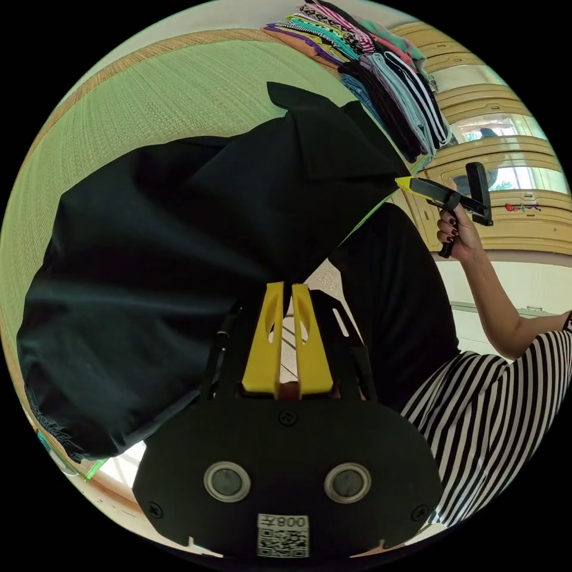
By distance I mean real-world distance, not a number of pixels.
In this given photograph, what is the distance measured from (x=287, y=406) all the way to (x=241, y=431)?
1.8 centimetres

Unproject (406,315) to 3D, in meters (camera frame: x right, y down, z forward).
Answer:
(0.235, 0.049, 0.280)

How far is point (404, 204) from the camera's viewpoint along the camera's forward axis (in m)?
1.282

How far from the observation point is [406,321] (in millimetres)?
278

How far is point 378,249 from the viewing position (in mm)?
312

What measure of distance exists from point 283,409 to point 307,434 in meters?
0.012

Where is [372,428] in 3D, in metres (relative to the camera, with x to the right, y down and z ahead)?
(0.029, 0.047, 0.041)

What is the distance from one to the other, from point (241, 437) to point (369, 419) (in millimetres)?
44

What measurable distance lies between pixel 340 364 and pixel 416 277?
335 millimetres

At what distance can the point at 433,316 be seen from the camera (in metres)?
0.265

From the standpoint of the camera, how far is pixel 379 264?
0.308m

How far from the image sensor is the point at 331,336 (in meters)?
0.083

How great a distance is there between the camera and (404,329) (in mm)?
277

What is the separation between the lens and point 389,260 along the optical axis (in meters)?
0.302

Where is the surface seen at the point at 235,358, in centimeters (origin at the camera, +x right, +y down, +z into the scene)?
(-2.4, 3.1, 7.1)

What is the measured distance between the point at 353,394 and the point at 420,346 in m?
0.316

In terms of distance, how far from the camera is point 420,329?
0.266m

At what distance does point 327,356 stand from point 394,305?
293 millimetres
